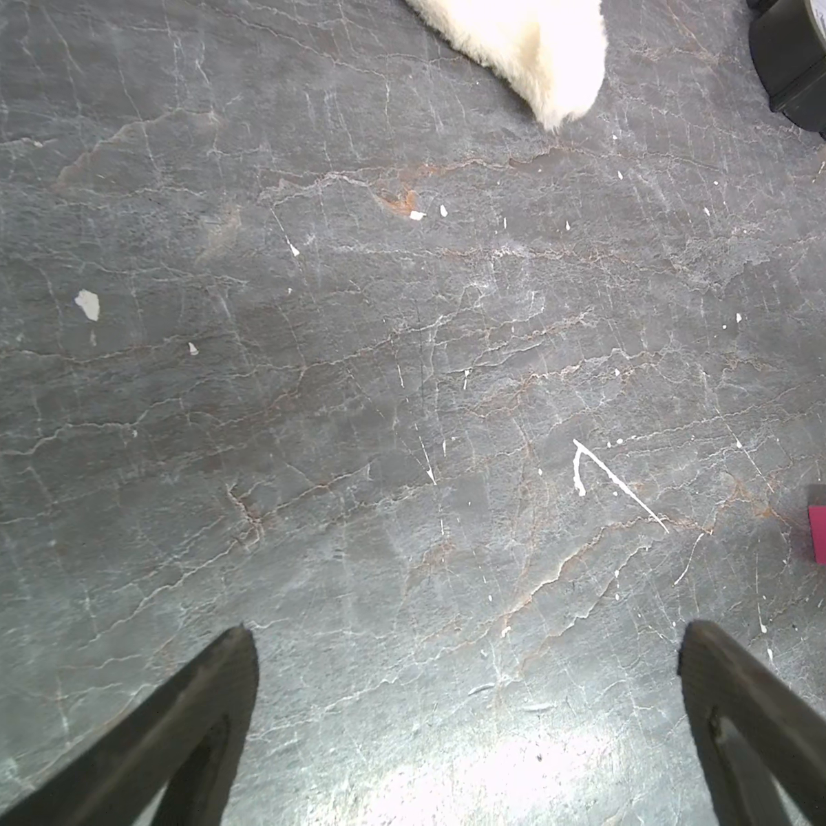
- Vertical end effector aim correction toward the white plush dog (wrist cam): Up
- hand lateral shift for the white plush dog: Right 32 mm
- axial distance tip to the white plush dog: 202 mm
